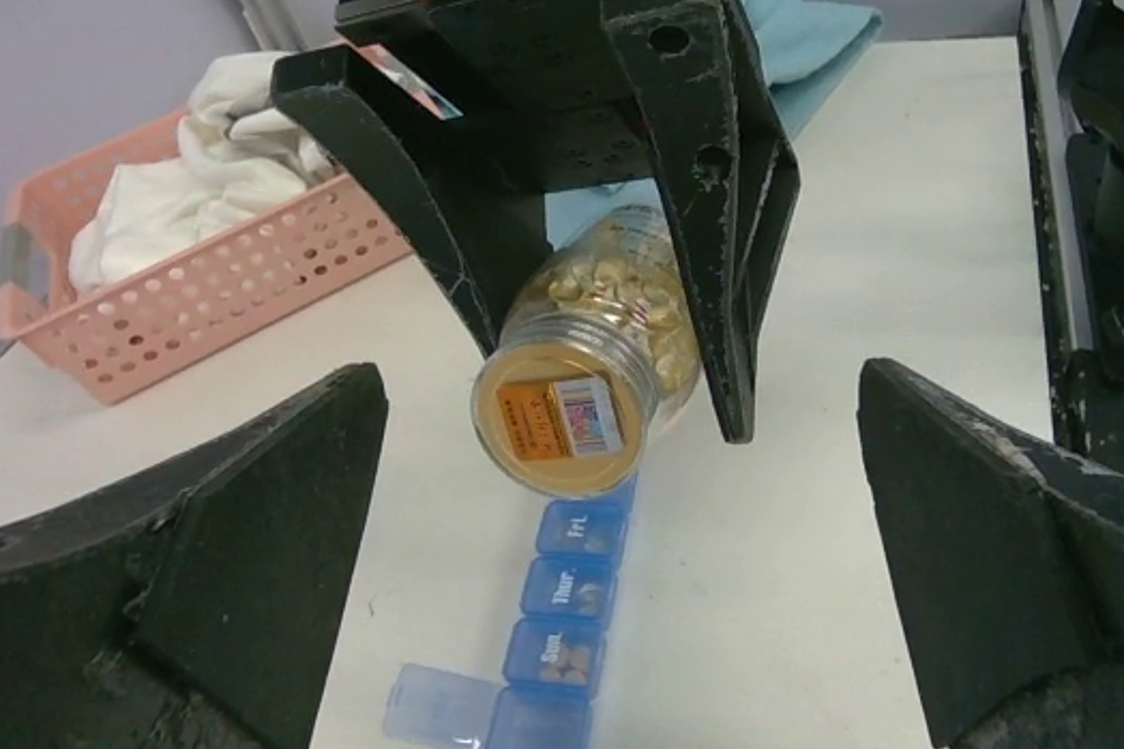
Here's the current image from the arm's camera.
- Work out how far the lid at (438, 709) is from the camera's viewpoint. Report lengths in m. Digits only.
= 0.329
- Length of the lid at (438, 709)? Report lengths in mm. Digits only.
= 40
